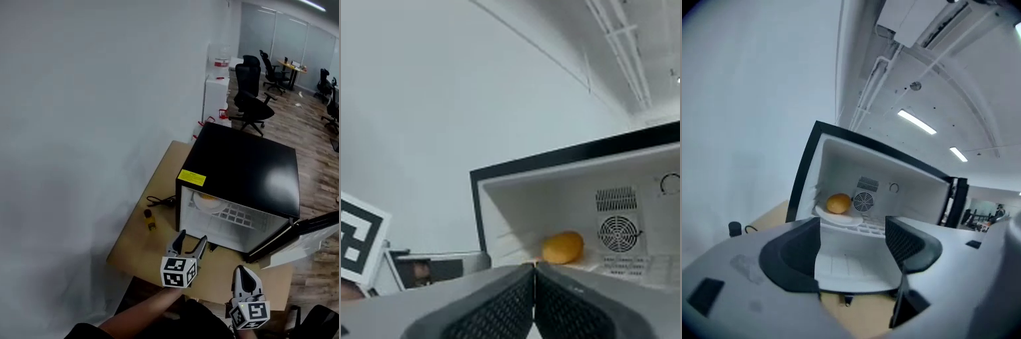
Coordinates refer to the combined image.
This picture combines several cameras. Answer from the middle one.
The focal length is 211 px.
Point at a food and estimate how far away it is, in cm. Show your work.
Location: (562, 247)
Endpoints: (542, 247), (584, 247)
Apparent size = 584 − 542 = 42 px
Actual size ≈ 8.2 cm
Depth = focal length × actual size ÷ apparent size = 211 × 8.2 ÷ 42 = 41.2 cm
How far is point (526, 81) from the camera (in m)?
1.118
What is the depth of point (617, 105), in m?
3.310
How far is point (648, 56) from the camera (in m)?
3.408
